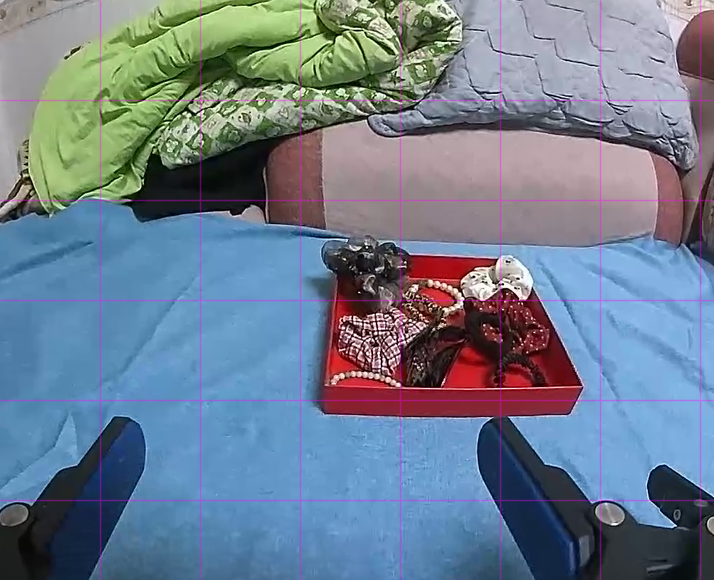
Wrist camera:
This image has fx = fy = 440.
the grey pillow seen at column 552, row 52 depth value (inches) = 24.9
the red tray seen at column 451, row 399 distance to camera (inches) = 14.1
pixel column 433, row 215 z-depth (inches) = 27.3
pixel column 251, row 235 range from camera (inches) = 25.7
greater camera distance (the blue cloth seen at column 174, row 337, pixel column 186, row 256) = pixel column 186, row 256
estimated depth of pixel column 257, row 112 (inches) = 25.4
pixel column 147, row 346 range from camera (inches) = 16.5
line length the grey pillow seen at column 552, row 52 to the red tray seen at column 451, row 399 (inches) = 25.1
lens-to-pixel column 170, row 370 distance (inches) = 15.5
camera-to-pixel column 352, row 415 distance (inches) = 14.5
